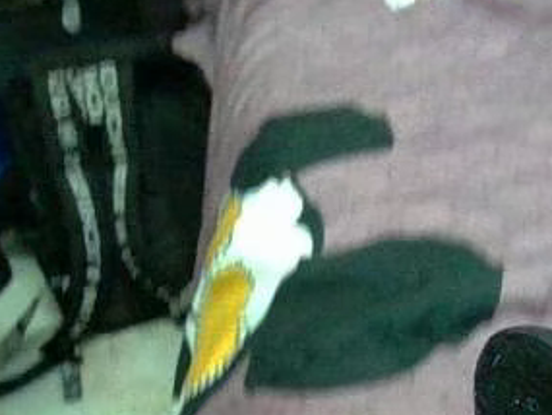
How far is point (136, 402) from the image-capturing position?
2.923 ft

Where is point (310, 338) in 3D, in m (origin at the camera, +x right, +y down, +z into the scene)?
(0.012, 0.046, 0.276)

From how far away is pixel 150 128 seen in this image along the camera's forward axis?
99.6 cm

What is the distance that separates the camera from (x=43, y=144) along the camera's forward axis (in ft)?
3.194

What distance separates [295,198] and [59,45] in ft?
2.503

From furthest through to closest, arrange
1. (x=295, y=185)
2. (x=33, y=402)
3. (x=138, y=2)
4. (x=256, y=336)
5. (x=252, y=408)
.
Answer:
1. (x=138, y=2)
2. (x=33, y=402)
3. (x=295, y=185)
4. (x=256, y=336)
5. (x=252, y=408)

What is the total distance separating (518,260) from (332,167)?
13.6 centimetres

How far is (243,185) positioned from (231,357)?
152 millimetres

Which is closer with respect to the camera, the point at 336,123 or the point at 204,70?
the point at 336,123

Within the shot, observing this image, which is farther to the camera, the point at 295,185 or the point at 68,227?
the point at 68,227

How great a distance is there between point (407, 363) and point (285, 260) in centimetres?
10.1

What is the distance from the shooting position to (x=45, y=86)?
970mm

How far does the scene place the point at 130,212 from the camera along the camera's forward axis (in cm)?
98.2

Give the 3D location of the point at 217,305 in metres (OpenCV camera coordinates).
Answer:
(-0.027, 0.044, 0.354)

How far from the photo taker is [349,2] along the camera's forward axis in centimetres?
67.5

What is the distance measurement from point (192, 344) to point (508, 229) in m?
0.154

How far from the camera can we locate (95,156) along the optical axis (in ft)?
3.200

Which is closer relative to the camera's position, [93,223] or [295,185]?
[295,185]

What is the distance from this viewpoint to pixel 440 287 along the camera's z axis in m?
0.280

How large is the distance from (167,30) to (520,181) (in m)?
0.876

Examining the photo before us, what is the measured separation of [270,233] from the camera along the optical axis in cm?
36.7

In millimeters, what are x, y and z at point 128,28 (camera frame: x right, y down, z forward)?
(-197, -236, 1068)

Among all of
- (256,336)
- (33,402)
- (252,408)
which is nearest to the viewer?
(252,408)
